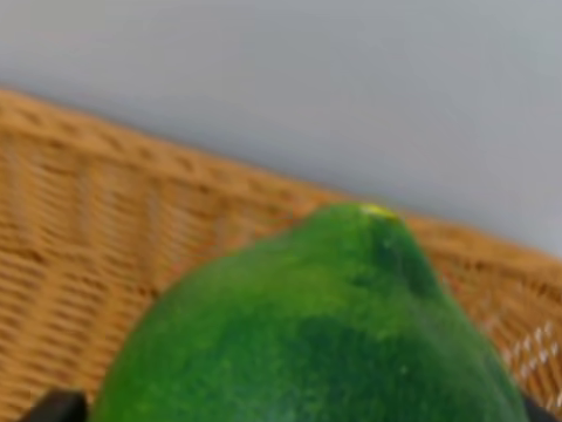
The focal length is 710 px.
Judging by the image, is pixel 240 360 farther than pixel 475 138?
No

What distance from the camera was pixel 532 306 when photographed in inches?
11.77

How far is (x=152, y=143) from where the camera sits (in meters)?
0.28

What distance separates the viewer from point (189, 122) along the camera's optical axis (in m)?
0.31

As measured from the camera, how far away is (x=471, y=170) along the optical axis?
0.31 m

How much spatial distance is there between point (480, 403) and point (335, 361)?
22 millimetres

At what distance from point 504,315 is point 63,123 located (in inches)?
7.75

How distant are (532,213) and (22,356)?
0.23 m

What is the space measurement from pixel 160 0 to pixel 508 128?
146 millimetres

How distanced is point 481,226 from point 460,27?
0.10 metres

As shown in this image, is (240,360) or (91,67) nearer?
(240,360)

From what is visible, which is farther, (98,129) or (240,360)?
(98,129)

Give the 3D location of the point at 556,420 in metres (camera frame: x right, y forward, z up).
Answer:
(0.039, 0.101, -0.029)

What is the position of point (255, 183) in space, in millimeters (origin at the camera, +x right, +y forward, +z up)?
(-10, 284, 11)

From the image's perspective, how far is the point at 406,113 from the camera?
29.3 cm

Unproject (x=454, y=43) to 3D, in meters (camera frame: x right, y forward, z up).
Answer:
(0.065, 0.276, 0.063)

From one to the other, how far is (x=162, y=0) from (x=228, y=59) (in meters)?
0.03

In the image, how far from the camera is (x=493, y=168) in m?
0.30

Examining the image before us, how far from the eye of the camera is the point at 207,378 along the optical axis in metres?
0.09

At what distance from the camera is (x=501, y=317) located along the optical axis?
0.31 metres

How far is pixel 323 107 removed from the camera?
0.973 ft
